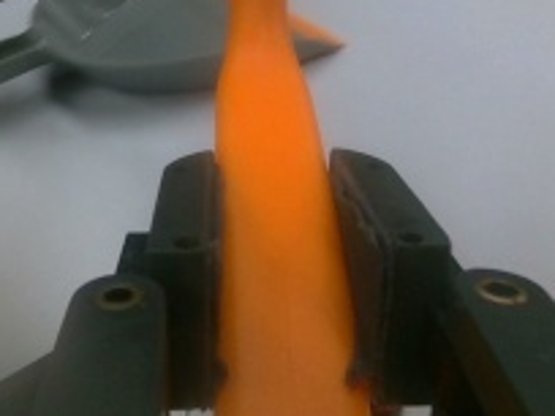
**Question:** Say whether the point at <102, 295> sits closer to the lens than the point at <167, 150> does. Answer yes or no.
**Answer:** Yes

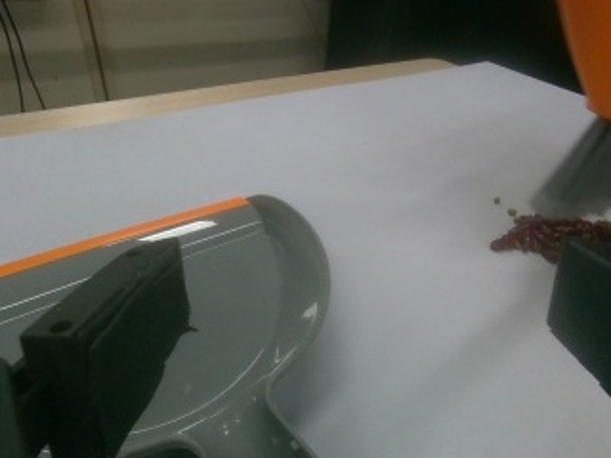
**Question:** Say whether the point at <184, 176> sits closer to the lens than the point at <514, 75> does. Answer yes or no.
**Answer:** Yes

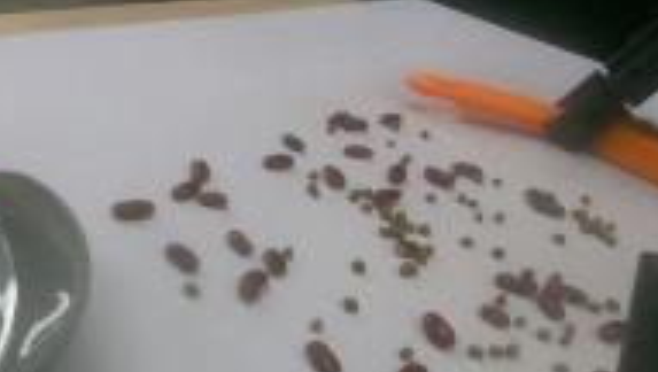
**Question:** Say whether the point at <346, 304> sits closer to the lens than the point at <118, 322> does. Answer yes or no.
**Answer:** No

